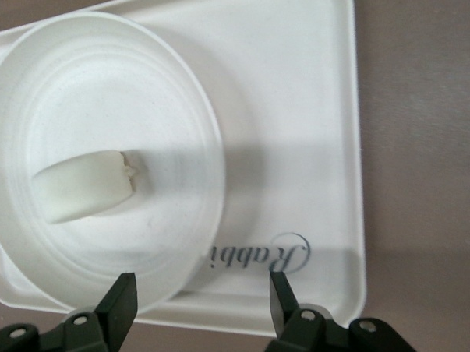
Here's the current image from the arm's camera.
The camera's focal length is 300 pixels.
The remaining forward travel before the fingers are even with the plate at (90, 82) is 2.7 in.
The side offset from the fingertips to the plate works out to 3.3 in to the left.
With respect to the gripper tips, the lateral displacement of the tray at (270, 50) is 1.5 in to the right.
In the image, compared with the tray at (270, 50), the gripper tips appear lower.
